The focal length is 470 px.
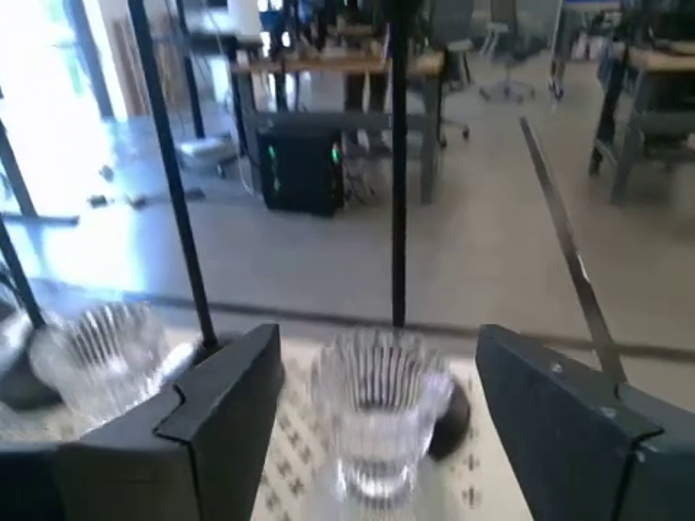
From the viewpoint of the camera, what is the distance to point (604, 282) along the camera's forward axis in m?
2.204

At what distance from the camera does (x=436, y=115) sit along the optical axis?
2.896 meters

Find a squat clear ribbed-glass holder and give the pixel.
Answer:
(377, 405)

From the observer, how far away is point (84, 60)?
15.851ft

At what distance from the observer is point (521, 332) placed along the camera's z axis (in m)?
1.906

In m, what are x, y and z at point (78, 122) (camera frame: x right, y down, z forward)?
(-2.829, -1.454, 4.872)

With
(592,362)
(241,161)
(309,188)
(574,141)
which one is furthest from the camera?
(574,141)

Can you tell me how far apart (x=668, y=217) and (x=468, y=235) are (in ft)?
3.984

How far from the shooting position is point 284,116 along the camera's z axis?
289.9 centimetres

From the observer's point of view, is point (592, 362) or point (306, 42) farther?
point (306, 42)

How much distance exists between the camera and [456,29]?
368.2cm

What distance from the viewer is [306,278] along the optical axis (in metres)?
2.303

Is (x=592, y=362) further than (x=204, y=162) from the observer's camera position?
No

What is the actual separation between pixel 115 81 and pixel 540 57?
4.850 meters

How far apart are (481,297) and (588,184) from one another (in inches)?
66.28

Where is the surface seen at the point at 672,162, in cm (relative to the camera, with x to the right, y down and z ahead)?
(220.9, -66.4, 317.5)

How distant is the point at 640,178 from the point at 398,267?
376.4 cm

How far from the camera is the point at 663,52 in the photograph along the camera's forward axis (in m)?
2.676
